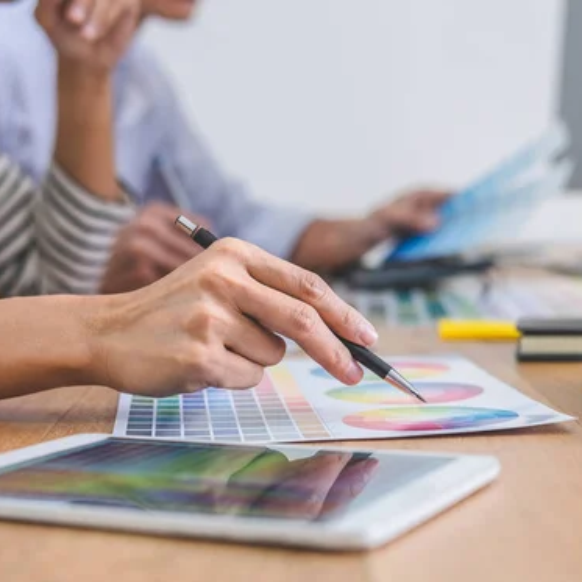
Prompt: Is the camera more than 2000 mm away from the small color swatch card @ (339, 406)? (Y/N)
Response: N.

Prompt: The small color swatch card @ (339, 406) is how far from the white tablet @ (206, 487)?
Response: Roughly 185 mm.

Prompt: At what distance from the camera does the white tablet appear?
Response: Roughly 682 mm.

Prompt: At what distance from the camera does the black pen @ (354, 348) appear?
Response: Roughly 834 mm.

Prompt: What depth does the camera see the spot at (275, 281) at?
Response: Roughly 819 mm.

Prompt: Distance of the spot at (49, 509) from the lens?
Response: Roughly 664 mm.

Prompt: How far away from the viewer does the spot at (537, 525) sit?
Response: Roughly 671 mm.

